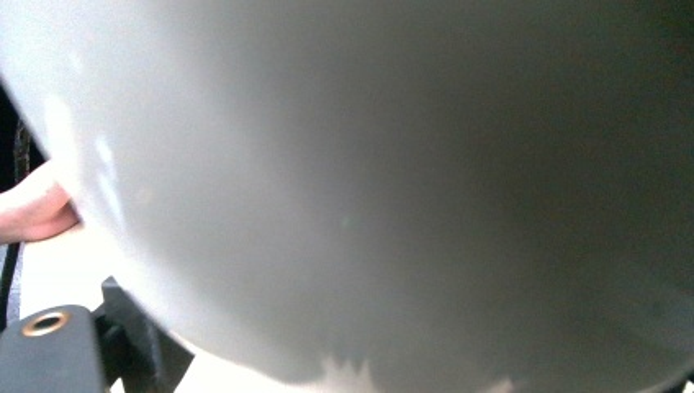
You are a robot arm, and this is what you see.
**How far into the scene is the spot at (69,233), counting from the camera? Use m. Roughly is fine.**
0.38 m.

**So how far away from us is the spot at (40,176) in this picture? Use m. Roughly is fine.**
0.34 m.

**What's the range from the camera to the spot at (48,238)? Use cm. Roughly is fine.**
37 cm.

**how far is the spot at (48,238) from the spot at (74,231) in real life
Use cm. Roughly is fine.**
2 cm.

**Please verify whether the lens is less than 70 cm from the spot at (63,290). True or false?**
True.

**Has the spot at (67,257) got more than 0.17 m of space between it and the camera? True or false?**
True.

